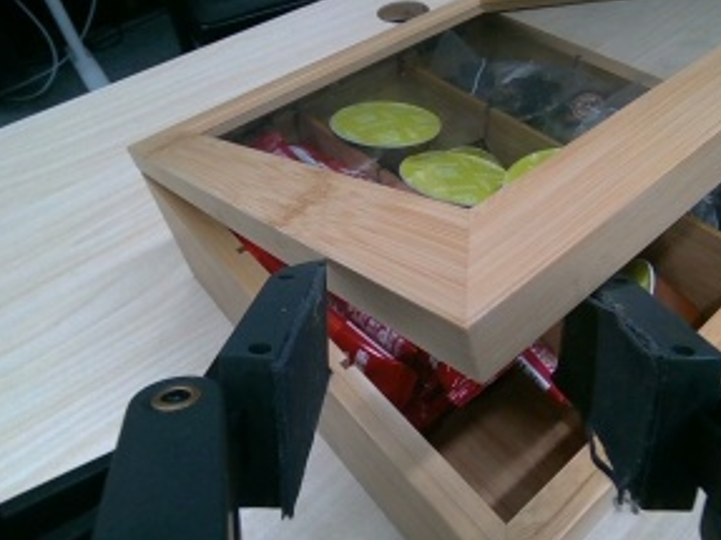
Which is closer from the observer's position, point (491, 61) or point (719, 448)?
point (719, 448)

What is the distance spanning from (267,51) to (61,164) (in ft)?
0.64

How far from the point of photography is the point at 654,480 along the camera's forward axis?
2.75 inches

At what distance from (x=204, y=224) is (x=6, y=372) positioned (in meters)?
0.14

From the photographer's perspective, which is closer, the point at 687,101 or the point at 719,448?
the point at 719,448

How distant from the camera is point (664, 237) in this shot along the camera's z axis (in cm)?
21.0

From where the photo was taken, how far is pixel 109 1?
2050 millimetres

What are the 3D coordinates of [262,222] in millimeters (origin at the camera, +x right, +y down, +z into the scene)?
(-27, -13, 155)

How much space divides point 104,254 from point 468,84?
23.2cm

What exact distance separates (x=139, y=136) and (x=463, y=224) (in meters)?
0.38

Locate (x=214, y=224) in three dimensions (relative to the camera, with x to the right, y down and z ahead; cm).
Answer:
(-5.9, -1.8, 22.9)

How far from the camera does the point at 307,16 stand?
1.745ft

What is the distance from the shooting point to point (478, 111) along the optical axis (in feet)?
0.88

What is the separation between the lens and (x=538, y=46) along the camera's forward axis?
284 millimetres

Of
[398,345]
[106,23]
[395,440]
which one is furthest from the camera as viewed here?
[106,23]

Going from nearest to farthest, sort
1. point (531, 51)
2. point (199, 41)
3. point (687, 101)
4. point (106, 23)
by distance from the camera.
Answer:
point (687, 101) → point (531, 51) → point (199, 41) → point (106, 23)

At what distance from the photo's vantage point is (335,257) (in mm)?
109

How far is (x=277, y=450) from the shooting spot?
73mm

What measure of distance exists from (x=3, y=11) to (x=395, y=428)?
211.7cm

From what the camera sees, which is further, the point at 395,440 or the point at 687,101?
the point at 395,440

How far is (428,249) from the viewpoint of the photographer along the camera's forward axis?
9.9 cm

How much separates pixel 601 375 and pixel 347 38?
0.47m

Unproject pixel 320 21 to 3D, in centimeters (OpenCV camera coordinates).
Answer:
(-3.7, -23.4, 52.0)
